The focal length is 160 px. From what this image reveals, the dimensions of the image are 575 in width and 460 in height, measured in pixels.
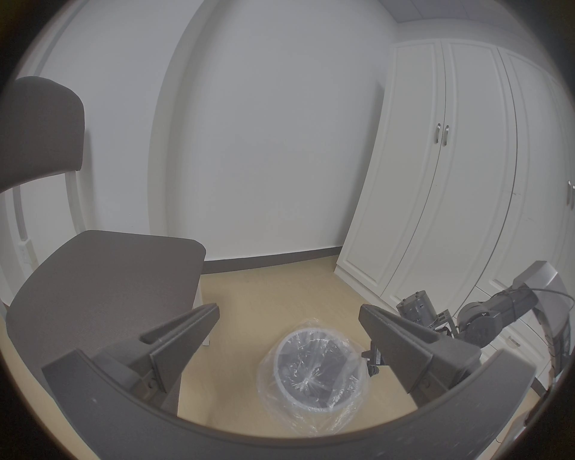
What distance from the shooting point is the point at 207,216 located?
2.354 feet

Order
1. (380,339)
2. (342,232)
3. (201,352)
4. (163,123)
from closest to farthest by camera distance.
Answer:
(380,339), (163,123), (201,352), (342,232)

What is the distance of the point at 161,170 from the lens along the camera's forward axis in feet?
1.509

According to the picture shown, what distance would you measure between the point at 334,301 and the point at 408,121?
1.139 meters

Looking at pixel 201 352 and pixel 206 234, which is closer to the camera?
pixel 201 352

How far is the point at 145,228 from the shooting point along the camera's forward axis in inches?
14.14

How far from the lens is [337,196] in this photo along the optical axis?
3.702 feet

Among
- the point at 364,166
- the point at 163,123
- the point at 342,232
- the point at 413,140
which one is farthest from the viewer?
the point at 342,232

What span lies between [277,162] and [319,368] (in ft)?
2.901

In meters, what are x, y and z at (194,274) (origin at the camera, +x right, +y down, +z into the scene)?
(-0.164, 0.077, 0.241)

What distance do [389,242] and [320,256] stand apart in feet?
2.091

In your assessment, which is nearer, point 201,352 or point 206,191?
point 201,352

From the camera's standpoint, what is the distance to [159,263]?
0.227 m

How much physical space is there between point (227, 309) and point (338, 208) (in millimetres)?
1024

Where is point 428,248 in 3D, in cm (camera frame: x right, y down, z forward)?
(69.7, 8.9, 60.3)

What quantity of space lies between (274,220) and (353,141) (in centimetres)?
80.7

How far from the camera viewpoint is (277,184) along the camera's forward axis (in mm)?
841

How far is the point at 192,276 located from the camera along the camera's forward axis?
235mm

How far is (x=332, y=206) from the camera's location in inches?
45.00

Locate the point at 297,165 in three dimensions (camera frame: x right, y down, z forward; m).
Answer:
(0.056, -0.374, 0.854)

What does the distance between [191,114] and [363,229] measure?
3.623ft

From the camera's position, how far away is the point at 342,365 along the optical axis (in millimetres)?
320

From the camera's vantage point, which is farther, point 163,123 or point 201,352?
point 201,352
